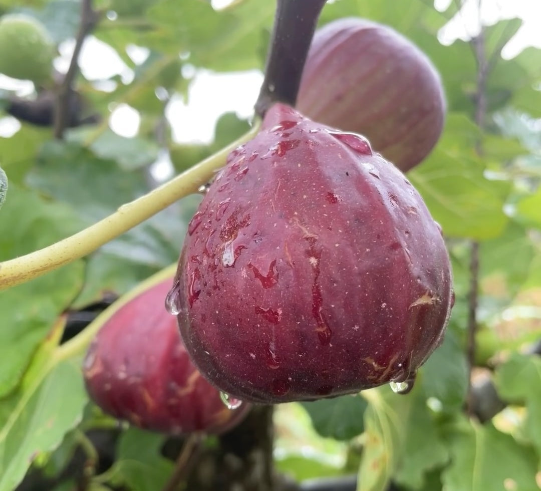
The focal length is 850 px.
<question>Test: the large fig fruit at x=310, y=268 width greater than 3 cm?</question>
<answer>Yes.</answer>
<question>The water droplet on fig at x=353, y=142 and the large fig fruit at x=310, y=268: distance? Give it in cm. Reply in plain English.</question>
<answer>About 3.0 cm.</answer>
